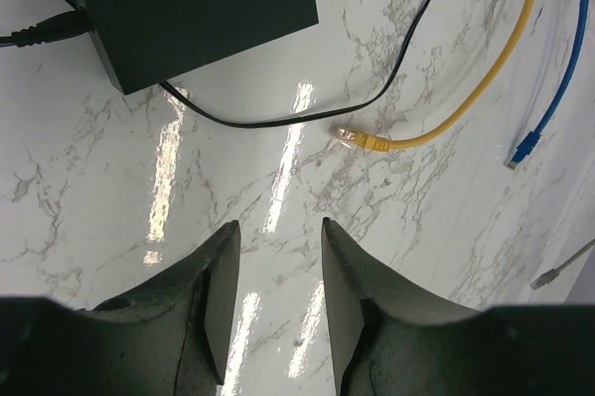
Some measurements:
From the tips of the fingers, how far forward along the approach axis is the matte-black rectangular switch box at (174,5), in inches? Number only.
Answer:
2.7
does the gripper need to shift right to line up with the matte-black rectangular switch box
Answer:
no
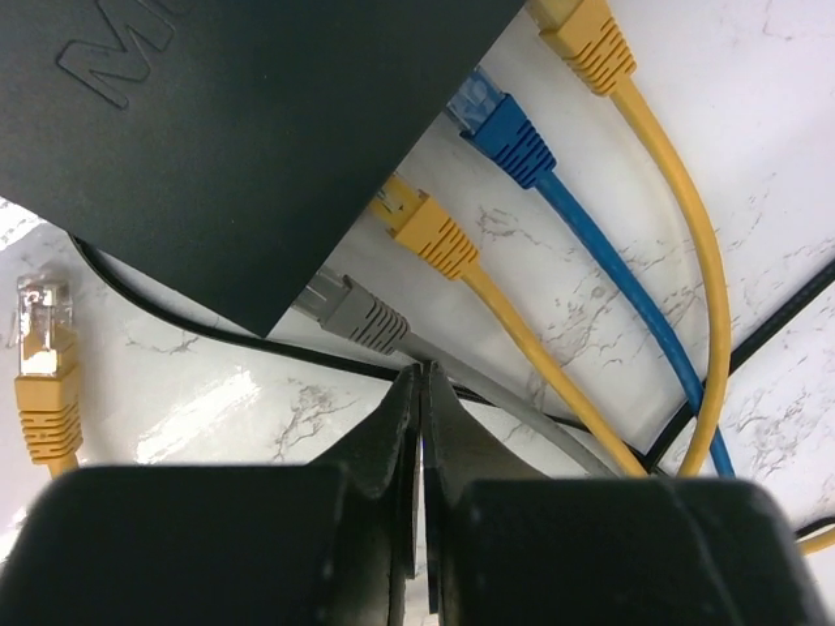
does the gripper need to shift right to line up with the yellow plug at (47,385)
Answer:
no
